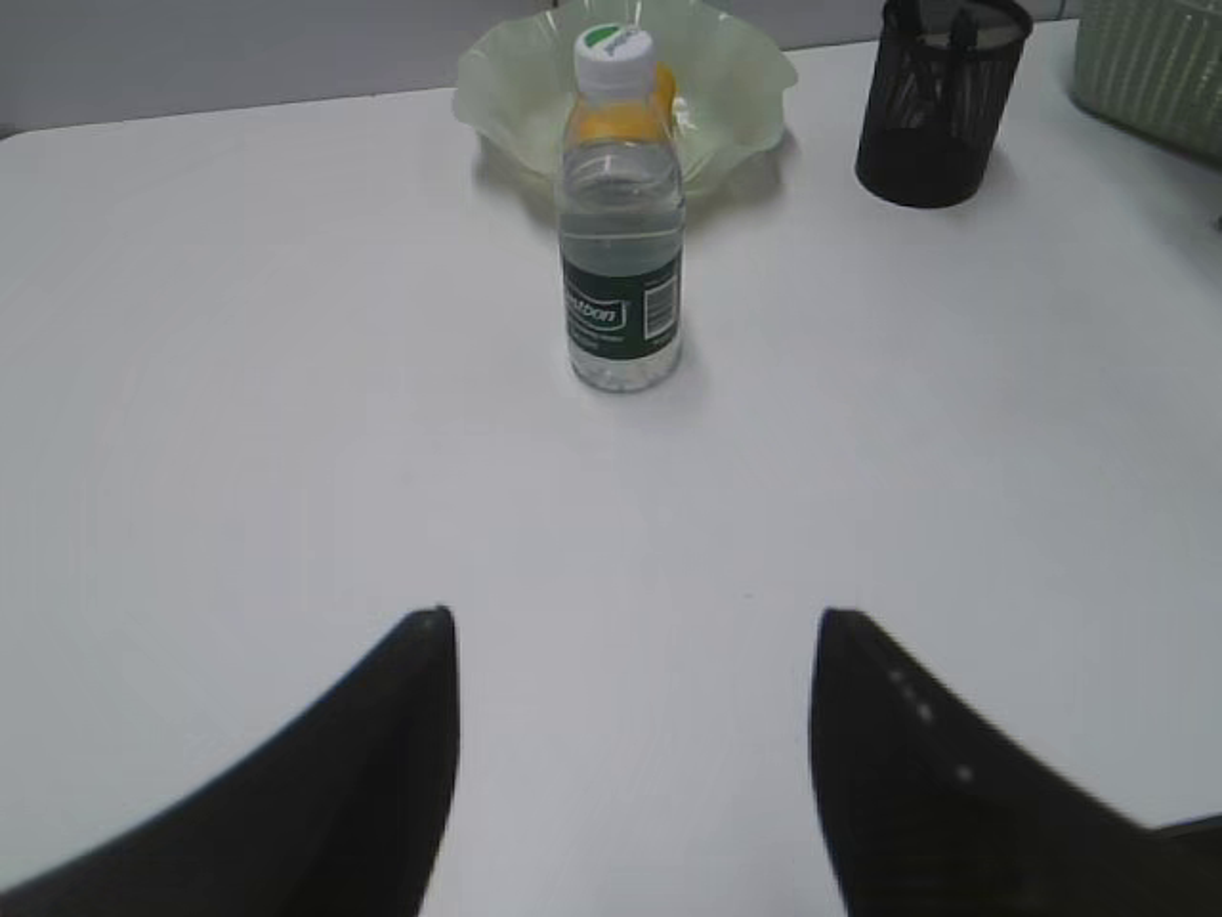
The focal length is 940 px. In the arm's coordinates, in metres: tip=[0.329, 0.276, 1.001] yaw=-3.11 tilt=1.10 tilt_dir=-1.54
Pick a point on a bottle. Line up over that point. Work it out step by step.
Bottle: at (621, 251)
Spot straight below the gripper: below the picture
Offset right in the picture ≈ 0.001 m
Offset up in the picture ≈ 0.274 m
Picture right, in the arm's axes = (cos(yaw), sin(yaw)) = (cos(-3.11), sin(-3.11)) = (-1.000, -0.032)
Picture up, in the arm's axes = (-sin(yaw), cos(yaw)) = (0.032, -1.000)
Move = offset right · picture right + offset up · picture up = 0.001 · (-1.000, -0.032) + 0.274 · (0.032, -1.000) = (0.008, -0.274) m
Goal = tip + move = (0.329, 0.276) + (0.008, -0.274) = (0.337, 0.002) m
Distance to move = √(0.008² + (-0.274)²) = 0.274 m
Lined up to begin with (within 0.02 m)? 0.274 ≥ 0.02, so no
